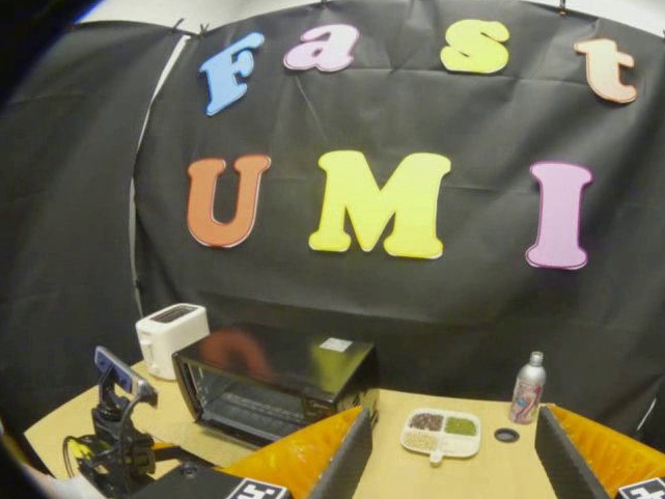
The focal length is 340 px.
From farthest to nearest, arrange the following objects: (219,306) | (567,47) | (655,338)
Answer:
(219,306), (567,47), (655,338)

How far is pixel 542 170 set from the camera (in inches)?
25.12

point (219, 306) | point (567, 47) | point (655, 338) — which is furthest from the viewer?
point (219, 306)

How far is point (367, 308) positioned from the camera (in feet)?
2.695

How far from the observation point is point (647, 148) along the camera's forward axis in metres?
0.511

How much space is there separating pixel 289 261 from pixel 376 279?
0.810ft

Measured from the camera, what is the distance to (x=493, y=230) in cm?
69.4

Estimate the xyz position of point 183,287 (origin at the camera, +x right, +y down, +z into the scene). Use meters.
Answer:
(-0.539, 0.127, 1.066)

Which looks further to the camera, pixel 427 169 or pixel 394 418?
pixel 427 169

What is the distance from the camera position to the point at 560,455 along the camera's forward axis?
76 mm

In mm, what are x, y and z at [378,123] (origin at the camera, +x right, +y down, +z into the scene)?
(94, -373, 808)

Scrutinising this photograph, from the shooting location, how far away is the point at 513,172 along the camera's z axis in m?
0.675

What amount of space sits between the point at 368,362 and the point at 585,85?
3.094 feet

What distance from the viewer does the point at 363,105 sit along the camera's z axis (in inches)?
32.42

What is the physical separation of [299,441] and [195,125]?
1.200m

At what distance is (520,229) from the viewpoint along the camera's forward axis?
66.7 cm

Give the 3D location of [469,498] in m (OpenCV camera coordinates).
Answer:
(0.170, 0.440, 0.341)

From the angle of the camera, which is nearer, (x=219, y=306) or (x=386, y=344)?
(x=386, y=344)

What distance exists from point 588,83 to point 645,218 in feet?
1.478

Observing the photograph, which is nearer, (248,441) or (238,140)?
(248,441)

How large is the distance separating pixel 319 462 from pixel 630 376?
91.4 centimetres

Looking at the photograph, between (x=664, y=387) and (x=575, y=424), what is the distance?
900 millimetres

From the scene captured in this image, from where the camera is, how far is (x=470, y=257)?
716 millimetres
